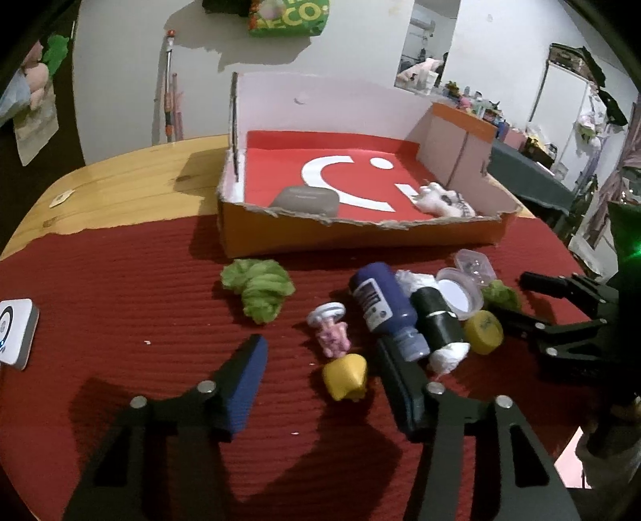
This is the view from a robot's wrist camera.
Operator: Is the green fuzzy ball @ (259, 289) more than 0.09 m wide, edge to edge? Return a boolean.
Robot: false
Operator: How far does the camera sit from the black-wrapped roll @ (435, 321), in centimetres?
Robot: approx. 12.1 cm
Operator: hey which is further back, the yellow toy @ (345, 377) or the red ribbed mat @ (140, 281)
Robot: the red ribbed mat
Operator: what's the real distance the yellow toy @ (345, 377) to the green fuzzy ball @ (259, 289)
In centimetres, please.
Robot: approx. 5.8 cm
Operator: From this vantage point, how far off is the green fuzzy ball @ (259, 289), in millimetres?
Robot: approx. 118 mm
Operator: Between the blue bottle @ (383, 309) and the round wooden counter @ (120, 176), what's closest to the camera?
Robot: the blue bottle
